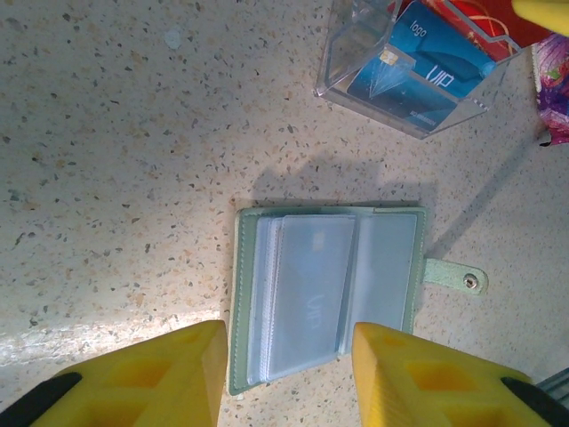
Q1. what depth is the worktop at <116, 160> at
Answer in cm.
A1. 14.7 centimetres.

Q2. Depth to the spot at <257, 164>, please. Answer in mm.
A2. 184 millimetres.

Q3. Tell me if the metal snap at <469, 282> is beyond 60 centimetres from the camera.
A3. No.

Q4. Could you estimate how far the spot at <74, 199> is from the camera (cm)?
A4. 14.1 centimetres.

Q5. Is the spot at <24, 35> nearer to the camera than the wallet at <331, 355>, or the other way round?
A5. The spot at <24, 35>.

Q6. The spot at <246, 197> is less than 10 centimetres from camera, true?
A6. No.

